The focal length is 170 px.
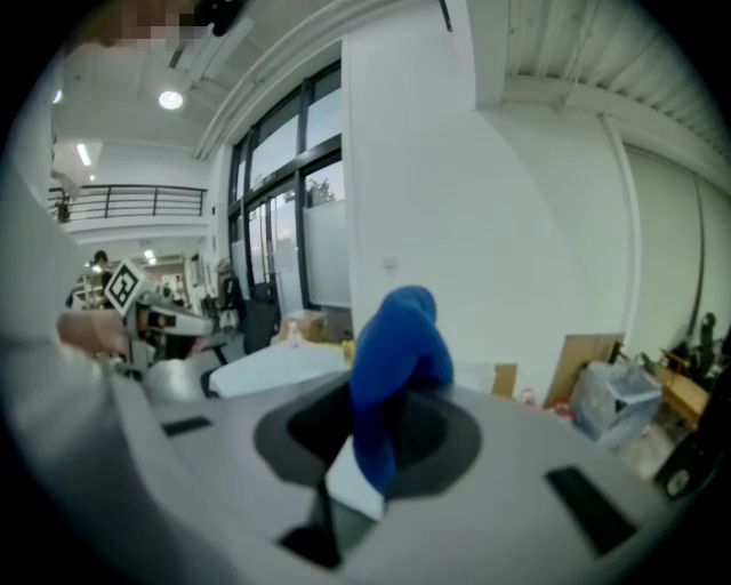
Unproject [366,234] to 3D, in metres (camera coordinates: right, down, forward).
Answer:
(-0.038, -0.437, 1.401)

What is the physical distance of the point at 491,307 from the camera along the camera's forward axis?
3.371 feet

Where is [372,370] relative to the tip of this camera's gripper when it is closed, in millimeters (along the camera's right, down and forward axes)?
(8, -14, -32)

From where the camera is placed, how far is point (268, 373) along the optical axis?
726mm

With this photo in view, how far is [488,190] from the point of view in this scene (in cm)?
92.1

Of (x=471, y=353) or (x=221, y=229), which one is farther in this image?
(x=221, y=229)

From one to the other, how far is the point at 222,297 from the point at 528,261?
4.070m

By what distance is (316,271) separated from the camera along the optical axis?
2.211m

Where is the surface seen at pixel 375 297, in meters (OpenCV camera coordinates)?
(0.039, 0.091, 1.442)

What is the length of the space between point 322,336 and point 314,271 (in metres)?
0.936

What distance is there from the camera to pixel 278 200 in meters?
2.398

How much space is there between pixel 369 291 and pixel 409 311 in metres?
1.389

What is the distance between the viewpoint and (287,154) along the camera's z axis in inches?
86.10

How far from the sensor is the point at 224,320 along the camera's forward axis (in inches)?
121.72

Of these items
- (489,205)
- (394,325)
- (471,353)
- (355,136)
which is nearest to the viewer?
(394,325)

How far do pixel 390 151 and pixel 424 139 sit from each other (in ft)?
0.946

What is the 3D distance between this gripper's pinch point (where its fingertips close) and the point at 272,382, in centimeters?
80.0

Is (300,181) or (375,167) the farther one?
(300,181)

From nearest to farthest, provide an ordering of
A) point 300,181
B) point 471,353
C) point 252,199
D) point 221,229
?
point 471,353
point 300,181
point 252,199
point 221,229

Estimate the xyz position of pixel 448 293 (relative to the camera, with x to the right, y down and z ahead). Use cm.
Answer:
(55.2, 4.4, 115.9)

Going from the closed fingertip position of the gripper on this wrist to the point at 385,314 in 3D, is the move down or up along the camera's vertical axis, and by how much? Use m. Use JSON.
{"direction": "up", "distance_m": 0.041}

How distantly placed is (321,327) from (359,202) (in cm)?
125.9

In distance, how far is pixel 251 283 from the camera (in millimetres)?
3013

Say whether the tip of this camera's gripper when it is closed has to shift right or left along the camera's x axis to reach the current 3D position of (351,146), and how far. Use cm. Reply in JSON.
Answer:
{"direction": "left", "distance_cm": 17.4}

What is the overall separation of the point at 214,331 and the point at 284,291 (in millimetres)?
2330

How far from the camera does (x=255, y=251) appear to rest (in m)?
2.858

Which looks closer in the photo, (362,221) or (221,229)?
(362,221)
